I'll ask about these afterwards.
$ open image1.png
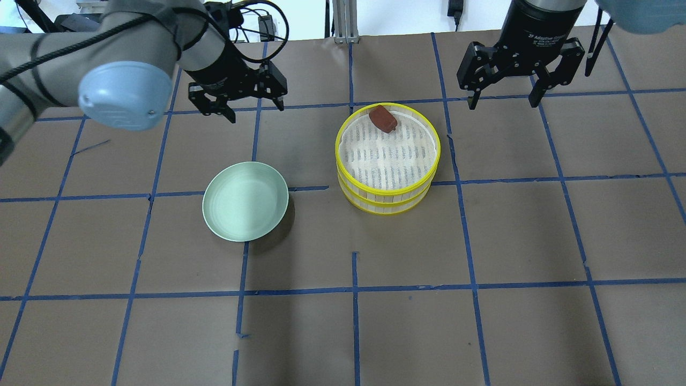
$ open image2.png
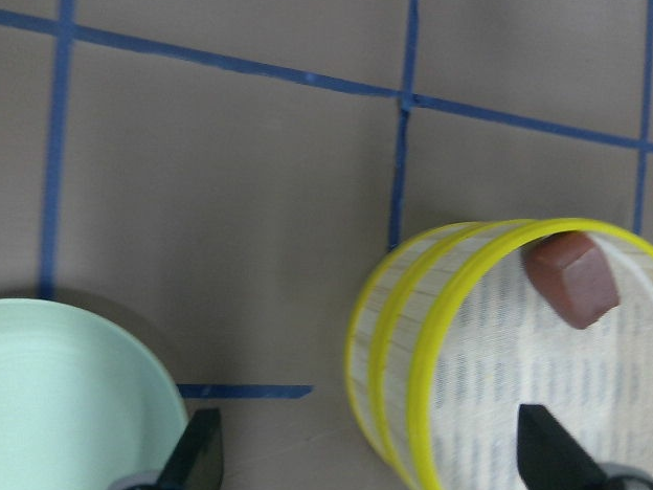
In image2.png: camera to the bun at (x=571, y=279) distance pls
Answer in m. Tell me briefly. The camera is 0.311 meters from the bun at (x=571, y=279).
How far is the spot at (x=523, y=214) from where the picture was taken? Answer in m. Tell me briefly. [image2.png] It's about 0.414 meters away.
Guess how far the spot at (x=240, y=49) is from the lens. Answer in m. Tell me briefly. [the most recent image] Close to 0.347 meters.
